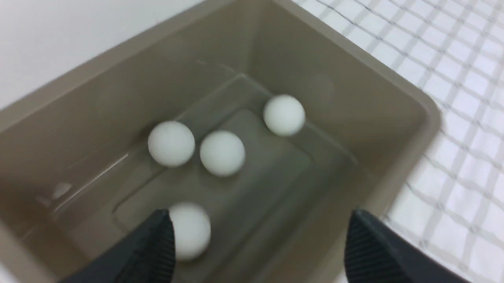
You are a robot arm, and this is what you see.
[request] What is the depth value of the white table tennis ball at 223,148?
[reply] 30.8 centimeters
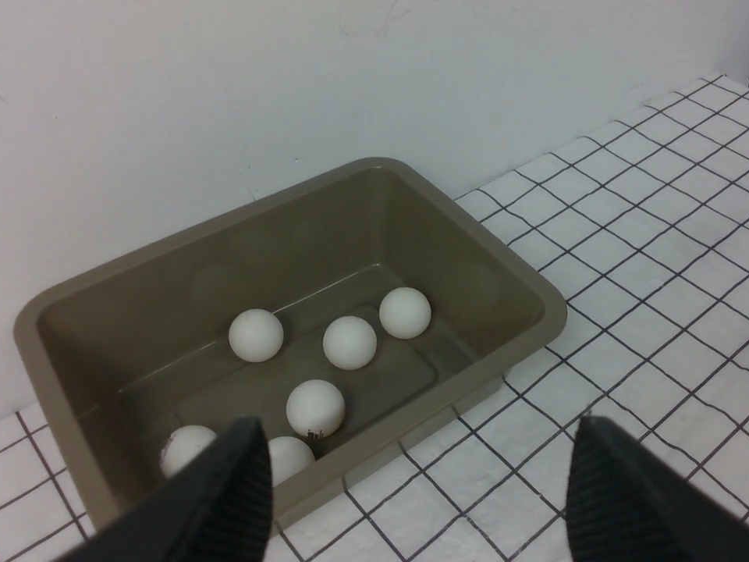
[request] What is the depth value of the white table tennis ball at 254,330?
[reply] 51.4 centimeters
